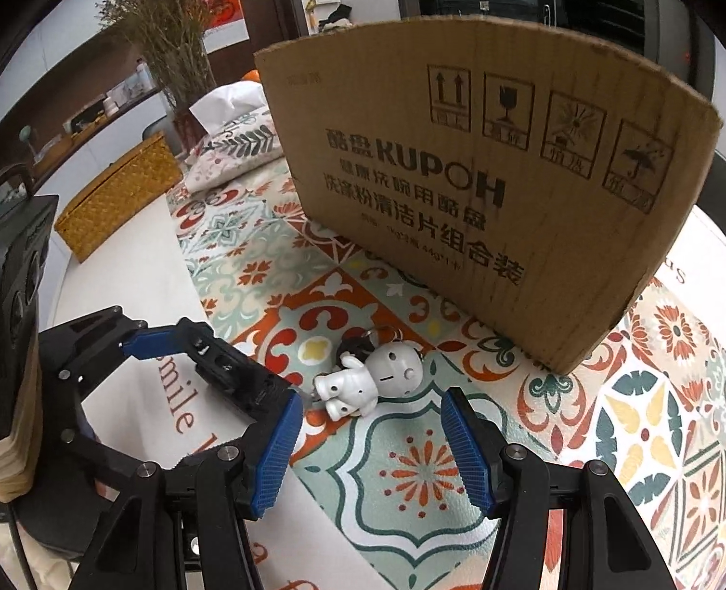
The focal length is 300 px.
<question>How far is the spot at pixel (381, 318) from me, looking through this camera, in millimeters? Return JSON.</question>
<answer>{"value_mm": 175}</answer>
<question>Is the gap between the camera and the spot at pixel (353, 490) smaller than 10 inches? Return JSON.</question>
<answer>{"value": true}</answer>
